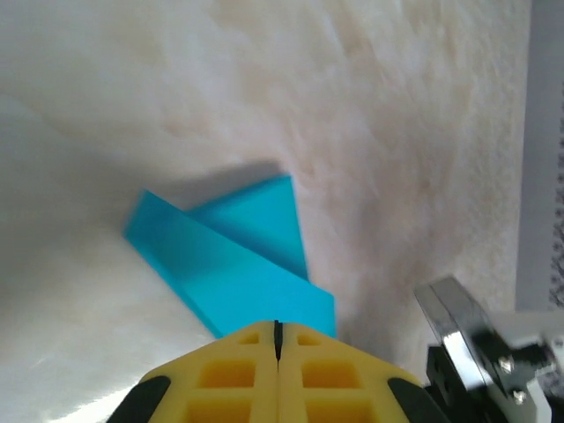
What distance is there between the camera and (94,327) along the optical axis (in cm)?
11.2

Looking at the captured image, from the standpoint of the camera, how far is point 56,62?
100mm

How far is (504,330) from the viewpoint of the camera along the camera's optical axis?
0.148 meters

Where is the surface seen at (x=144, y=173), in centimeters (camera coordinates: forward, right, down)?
(12.0, -4.6, -1.4)

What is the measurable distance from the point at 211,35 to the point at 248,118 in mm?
35

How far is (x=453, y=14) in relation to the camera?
30.9 centimetres

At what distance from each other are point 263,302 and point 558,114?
2.215 feet

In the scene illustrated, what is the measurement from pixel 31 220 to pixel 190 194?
52mm

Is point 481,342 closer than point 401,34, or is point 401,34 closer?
point 481,342

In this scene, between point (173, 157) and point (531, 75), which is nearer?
point (173, 157)

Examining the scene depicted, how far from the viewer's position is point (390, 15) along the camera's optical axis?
231 mm

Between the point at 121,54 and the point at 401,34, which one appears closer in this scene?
the point at 121,54

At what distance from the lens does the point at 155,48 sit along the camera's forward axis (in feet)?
0.393

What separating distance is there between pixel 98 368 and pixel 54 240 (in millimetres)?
45

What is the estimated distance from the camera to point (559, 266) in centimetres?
59.6

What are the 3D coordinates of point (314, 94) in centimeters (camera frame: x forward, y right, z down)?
(18.1, 2.0, -6.3)

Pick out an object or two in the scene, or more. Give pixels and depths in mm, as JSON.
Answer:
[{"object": "paper", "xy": [230, 265], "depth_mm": 141}]

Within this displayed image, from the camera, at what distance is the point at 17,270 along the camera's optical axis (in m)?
0.096
